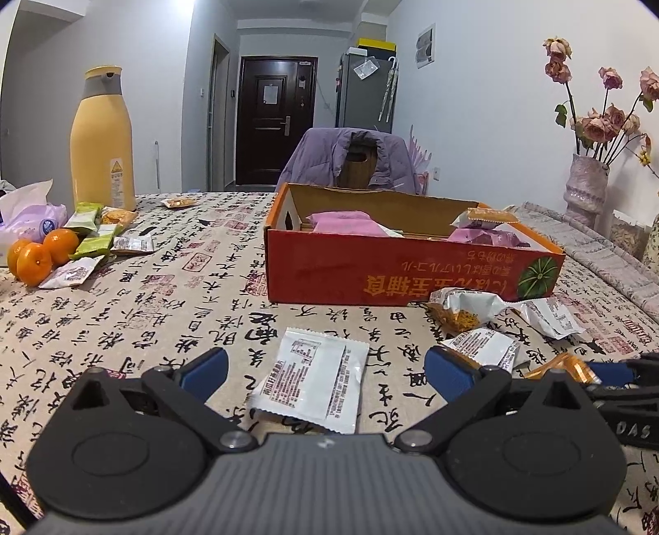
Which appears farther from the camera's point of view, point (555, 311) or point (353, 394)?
point (555, 311)

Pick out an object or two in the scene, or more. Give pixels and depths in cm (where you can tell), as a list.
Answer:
- crumpled plastic bag [25, 218]
- tablecloth [165, 296]: 26.6 cm
- tall matte yellow jug [103, 140]: 40.9 cm
- textured pale vase [585, 185]: 58.1 cm
- flat silver sachet [313, 383]: 17.6 cm

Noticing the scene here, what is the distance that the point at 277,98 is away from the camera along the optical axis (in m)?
4.040

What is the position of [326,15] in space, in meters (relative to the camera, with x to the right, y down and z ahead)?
(-0.006, -3.559, 3.126)

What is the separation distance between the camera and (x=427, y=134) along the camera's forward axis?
2.009m

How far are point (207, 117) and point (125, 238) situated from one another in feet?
10.790

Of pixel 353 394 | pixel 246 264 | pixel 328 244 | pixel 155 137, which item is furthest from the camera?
pixel 155 137

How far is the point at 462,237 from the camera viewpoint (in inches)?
13.11

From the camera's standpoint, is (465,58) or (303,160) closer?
(303,160)

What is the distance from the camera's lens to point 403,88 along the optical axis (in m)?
2.428

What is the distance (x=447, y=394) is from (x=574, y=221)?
0.841 m

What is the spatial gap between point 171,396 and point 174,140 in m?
2.826

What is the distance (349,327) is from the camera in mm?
252

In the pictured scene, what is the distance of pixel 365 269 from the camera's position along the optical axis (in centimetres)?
26.4

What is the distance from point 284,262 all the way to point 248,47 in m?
4.869

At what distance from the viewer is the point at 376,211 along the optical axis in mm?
469

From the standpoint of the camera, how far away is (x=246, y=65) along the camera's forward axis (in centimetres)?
373.5

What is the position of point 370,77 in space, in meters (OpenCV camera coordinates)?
(0.434, -1.959, 2.601)
